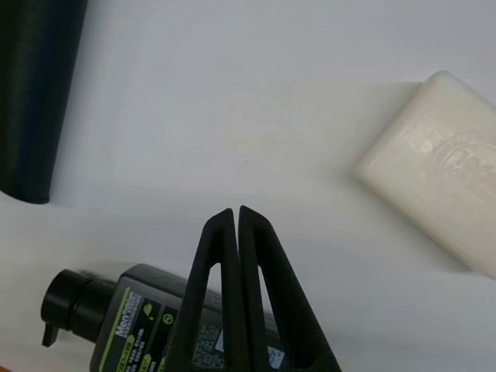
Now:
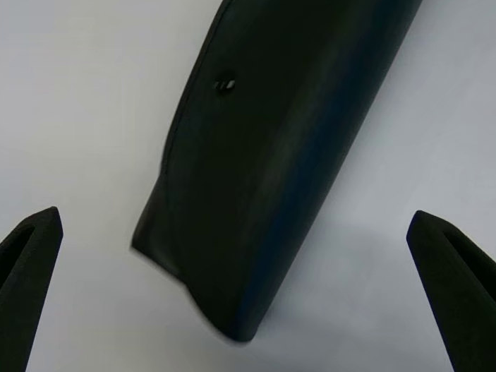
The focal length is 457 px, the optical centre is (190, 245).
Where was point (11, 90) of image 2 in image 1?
out of view
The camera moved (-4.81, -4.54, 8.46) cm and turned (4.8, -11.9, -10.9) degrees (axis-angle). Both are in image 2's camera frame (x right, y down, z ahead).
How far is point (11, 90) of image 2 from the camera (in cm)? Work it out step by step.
In image 1: out of view, so can't triangulate
Estimated depth: about 29.0 cm
